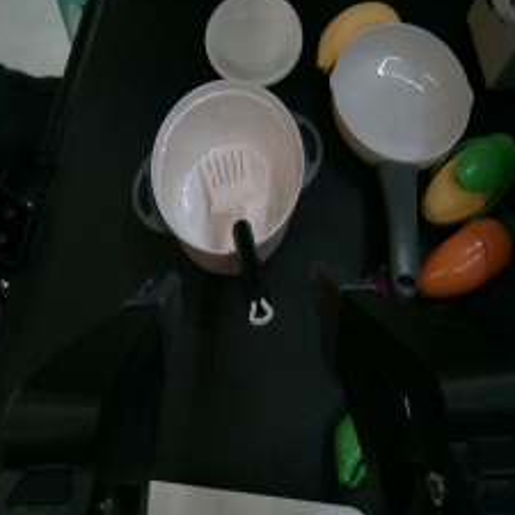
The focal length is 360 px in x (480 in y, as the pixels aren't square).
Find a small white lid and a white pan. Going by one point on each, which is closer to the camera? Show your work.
Small white lid: at (255, 35), depth: about 39.7 cm
White pan: at (401, 92), depth: about 35.1 cm
Depths: 35.1 < 39.7
Answer: white pan
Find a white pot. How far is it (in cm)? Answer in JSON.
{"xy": [195, 133], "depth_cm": 31.3}
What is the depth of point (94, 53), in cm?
40.6
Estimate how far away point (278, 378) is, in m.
0.280
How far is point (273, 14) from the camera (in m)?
0.402
